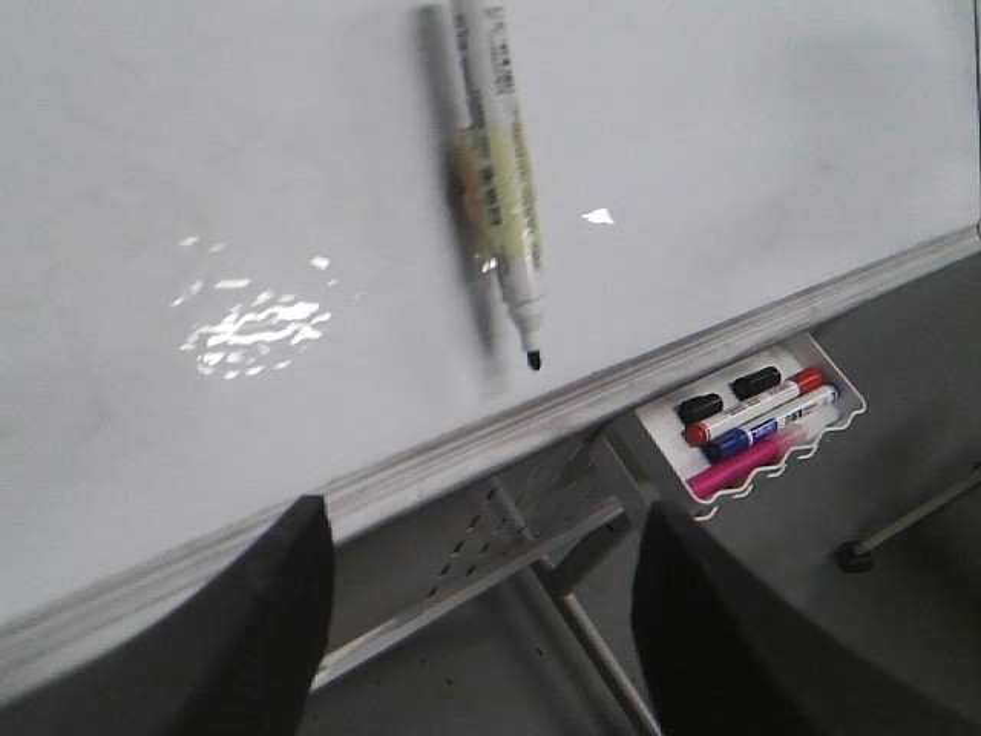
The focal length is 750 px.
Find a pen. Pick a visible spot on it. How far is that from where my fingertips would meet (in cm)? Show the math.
Where the fingertips would meet: pixel (488, 552), depth: about 11.6 cm
Pen: pixel (503, 170), depth: about 24.5 cm
Forward = object depth - fingertip depth = 24.5 - 11.6 = 12.9 cm
Right of the fingertips: about 0.4 cm
Down from the fingertips: about -8.7 cm
Total distance = sqrt(forward^2 + right^2 + down^2) = sqrt(12.9^2 + 0.4^2 + (-8.7)^2) = 15.6 cm
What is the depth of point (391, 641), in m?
0.661
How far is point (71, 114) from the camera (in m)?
0.189
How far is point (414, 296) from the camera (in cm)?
25.1
